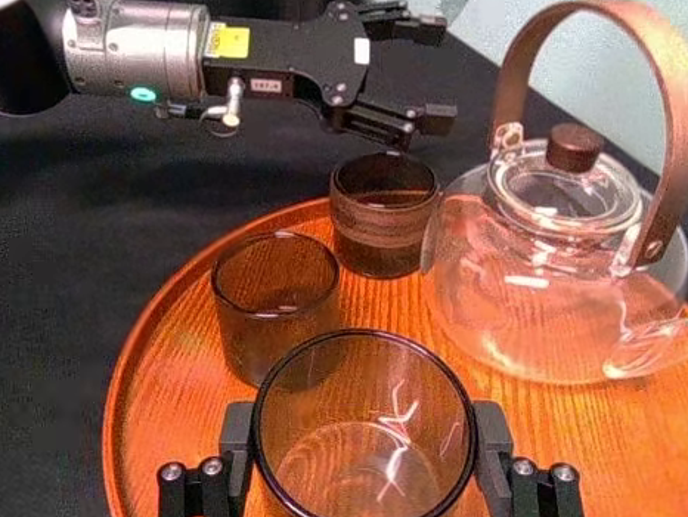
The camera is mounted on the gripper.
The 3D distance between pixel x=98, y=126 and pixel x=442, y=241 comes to 40.1 cm.
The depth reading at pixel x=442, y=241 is 32.8 cm.
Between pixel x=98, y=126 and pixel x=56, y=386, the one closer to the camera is pixel x=56, y=386.
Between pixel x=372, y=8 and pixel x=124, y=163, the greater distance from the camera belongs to pixel x=124, y=163.
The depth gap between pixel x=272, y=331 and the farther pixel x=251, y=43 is 6.2 cm.
